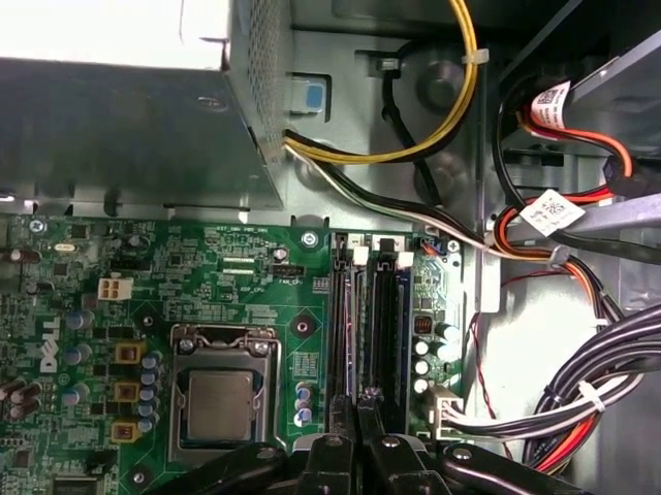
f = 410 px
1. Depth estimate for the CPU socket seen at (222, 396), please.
Approx. 19.4 cm.
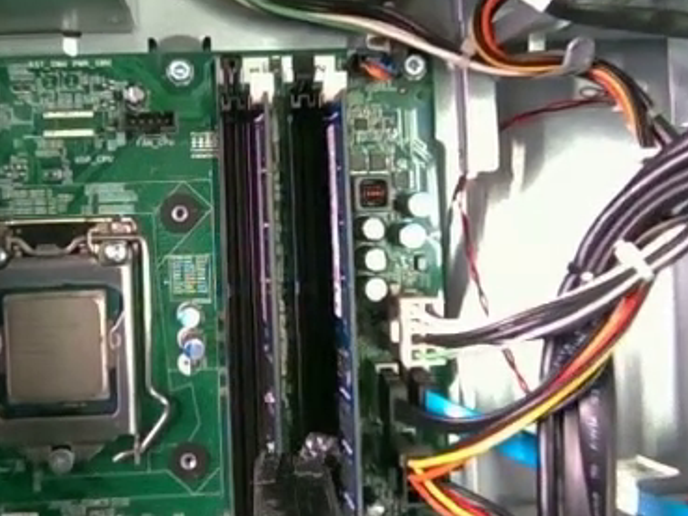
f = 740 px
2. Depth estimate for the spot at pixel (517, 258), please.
Approx. 25.6 cm.
